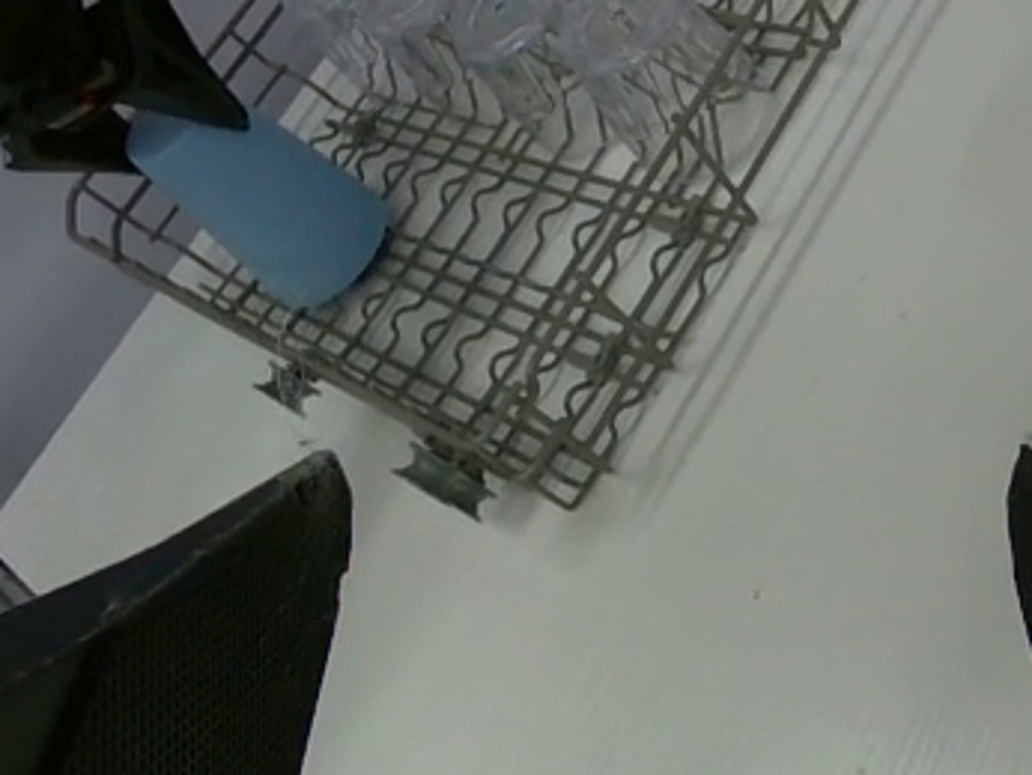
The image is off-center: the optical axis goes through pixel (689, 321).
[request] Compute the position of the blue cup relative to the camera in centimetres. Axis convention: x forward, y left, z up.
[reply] (64.5, 21.9, 5.9)
